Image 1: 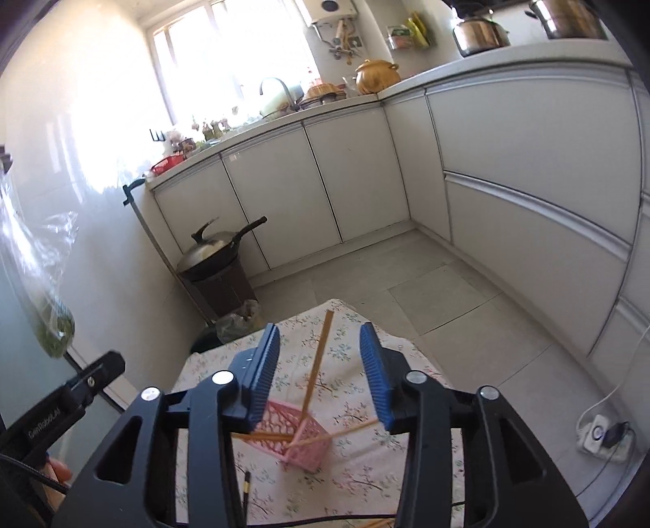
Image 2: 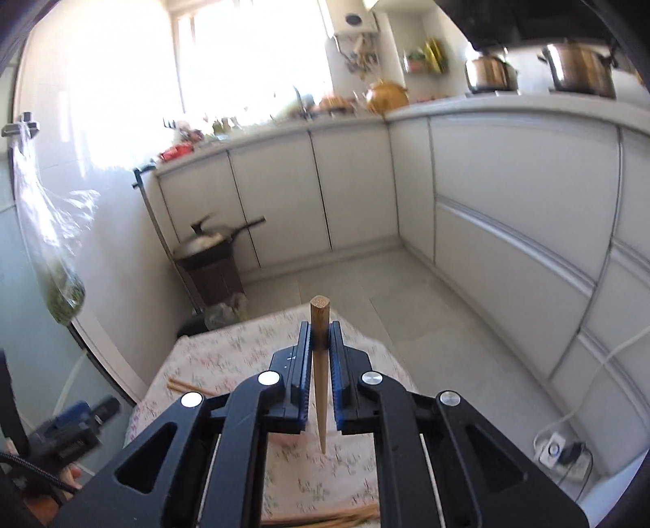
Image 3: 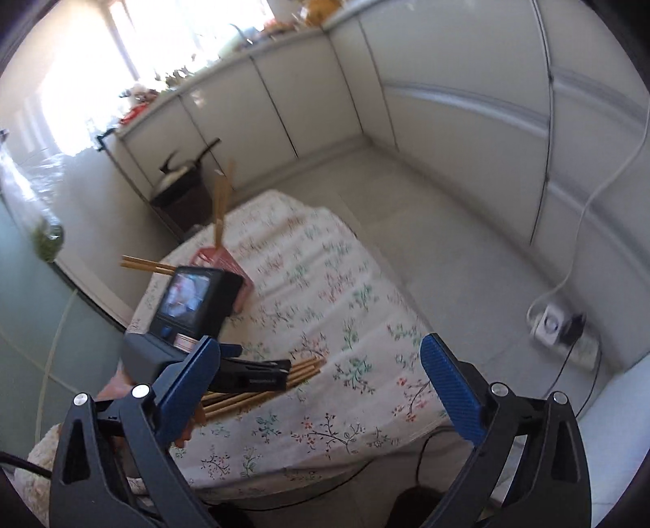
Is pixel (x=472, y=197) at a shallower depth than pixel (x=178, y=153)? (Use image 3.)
yep
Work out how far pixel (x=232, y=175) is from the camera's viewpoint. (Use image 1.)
104.6 centimeters
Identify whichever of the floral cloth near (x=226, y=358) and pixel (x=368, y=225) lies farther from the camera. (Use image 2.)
pixel (x=368, y=225)
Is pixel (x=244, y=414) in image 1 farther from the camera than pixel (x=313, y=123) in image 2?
nope
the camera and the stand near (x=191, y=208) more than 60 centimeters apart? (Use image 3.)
yep
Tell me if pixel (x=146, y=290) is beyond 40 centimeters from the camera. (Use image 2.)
yep
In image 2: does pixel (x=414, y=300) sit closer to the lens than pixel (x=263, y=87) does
yep
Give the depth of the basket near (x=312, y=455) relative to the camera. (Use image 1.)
26.8 centimeters
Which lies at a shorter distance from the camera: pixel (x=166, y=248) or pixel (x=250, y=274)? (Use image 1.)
pixel (x=166, y=248)
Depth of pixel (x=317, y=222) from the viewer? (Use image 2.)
128.8 centimeters
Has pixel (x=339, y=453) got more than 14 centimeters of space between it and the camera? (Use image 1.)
yep
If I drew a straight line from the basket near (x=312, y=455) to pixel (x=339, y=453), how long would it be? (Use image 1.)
5.1 centimeters
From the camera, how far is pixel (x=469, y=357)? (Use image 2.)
68.5 centimeters
